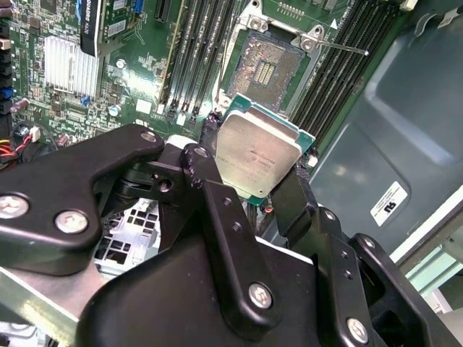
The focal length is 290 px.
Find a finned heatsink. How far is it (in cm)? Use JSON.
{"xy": [71, 70], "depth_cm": 24.4}
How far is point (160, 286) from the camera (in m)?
0.06
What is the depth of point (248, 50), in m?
0.24
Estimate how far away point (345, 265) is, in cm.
8.9
